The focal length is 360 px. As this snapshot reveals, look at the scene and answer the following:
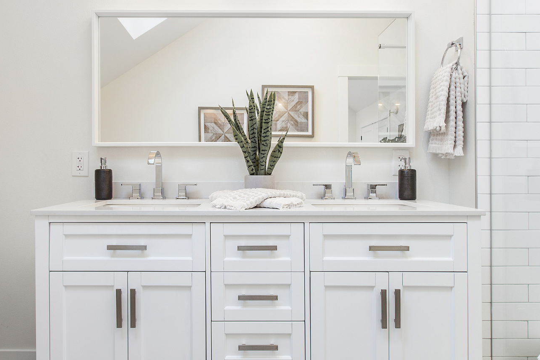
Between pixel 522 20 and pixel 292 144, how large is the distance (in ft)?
3.52

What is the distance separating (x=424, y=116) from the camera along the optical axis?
186 cm

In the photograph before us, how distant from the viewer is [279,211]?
4.28 feet

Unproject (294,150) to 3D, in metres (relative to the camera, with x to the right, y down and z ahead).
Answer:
(0.12, -0.15, 1.85)

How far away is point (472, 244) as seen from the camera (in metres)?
1.31

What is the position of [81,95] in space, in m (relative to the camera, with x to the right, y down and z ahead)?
(-0.96, -0.43, 1.84)

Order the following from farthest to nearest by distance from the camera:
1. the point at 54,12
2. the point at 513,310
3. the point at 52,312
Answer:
1. the point at 54,12
2. the point at 513,310
3. the point at 52,312

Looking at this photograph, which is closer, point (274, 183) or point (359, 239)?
point (359, 239)

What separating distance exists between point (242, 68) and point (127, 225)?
3.16 feet

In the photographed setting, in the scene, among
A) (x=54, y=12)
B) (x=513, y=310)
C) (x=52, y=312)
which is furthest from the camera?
(x=54, y=12)

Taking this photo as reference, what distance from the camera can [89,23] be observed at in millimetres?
1840

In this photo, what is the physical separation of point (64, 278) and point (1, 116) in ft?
3.52

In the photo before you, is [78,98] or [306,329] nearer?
[306,329]

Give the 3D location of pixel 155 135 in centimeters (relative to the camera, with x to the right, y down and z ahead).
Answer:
(-58, -22, 182)

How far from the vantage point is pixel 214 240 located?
1299 mm

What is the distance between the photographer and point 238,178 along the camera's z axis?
1.86 m

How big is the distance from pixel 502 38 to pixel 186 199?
1.57 m

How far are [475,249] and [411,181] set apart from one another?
504mm

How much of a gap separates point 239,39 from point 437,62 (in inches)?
39.7

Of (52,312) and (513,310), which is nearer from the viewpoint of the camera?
(52,312)

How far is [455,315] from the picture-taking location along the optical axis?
130cm

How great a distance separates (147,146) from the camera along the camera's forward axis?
1826 millimetres

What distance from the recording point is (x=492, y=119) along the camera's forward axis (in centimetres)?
162
